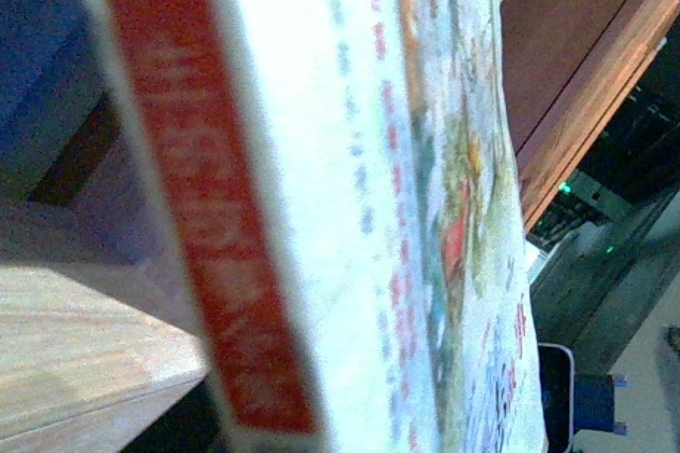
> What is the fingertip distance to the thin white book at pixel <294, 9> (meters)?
The thin white book at pixel <294, 9> is located 0.065 m from the end effector's fingertips.
